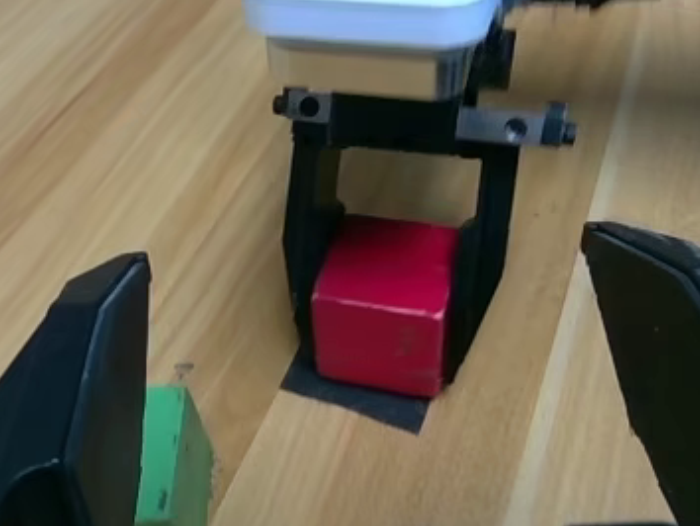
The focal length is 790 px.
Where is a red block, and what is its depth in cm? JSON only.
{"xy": [380, 297], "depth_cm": 23.8}
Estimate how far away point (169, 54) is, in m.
0.40
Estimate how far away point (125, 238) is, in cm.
31.7
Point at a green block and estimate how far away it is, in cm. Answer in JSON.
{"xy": [175, 497], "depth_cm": 19.9}
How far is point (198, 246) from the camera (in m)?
0.31
